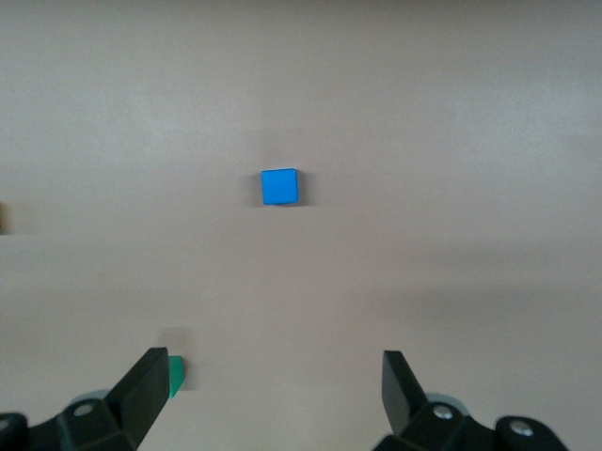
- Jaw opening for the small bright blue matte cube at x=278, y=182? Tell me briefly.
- I'd estimate 49 mm.
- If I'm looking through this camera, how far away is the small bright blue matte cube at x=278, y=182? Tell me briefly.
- It's about 524 mm away.
